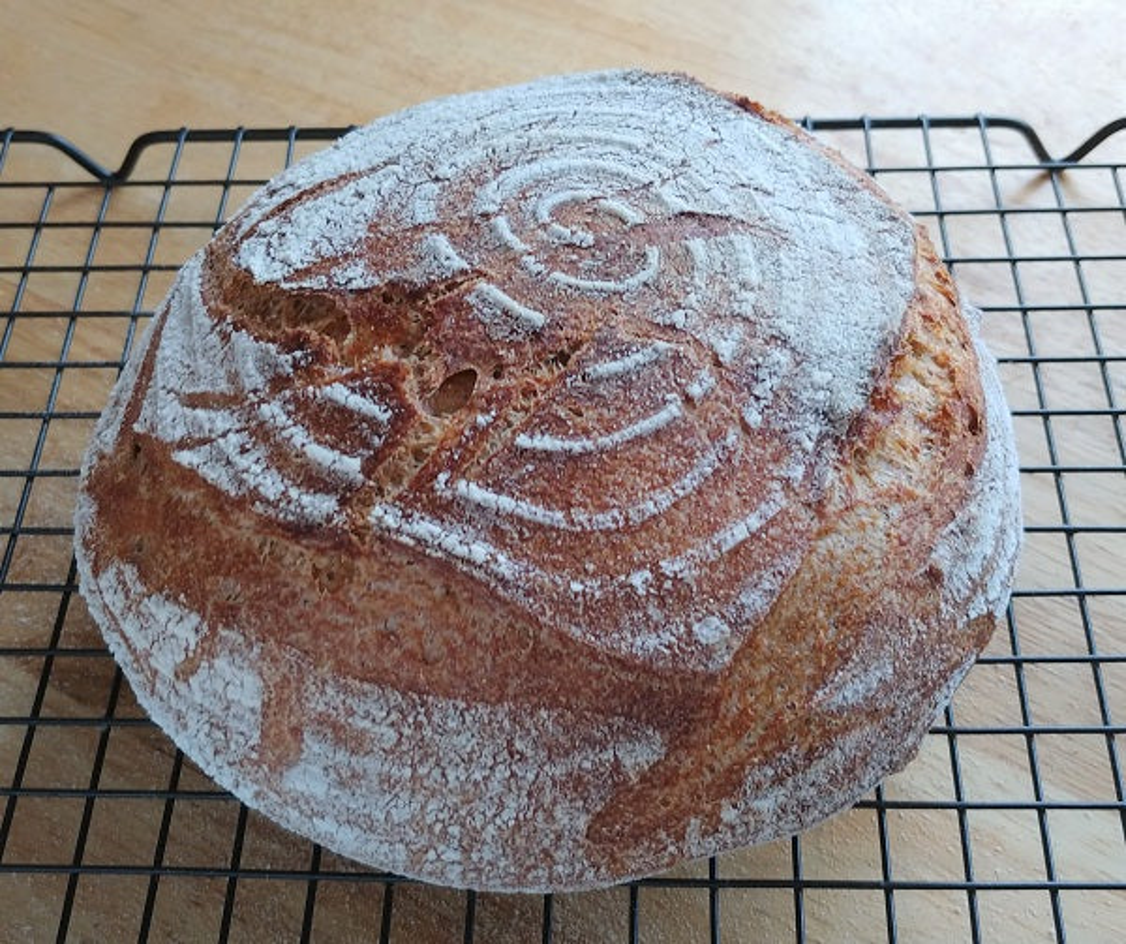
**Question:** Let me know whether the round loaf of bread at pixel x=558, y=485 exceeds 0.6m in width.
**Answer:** No

